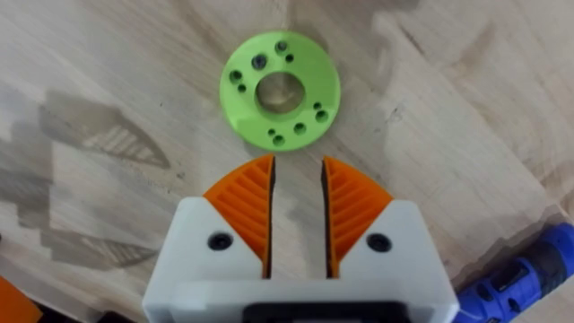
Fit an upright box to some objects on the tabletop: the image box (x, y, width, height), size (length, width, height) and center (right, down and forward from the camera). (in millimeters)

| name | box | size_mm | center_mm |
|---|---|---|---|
| green ring disc | [220, 31, 121, 120] | [85, 85, 20] | [-5, -53, 246] |

